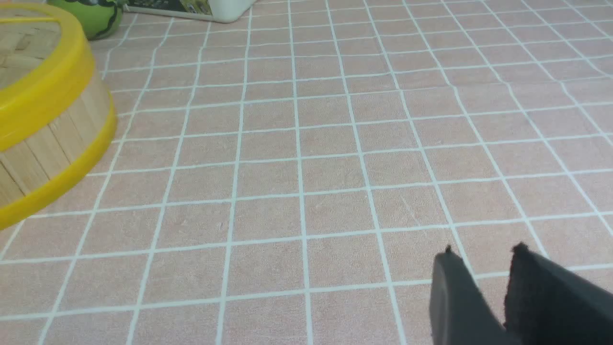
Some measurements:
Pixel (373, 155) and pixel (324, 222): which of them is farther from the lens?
pixel (373, 155)
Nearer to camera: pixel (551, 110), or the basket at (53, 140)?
basket at (53, 140)
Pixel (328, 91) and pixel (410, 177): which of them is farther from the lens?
pixel (328, 91)
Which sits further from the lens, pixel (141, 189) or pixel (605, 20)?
pixel (605, 20)
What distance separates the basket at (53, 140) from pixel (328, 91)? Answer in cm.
23
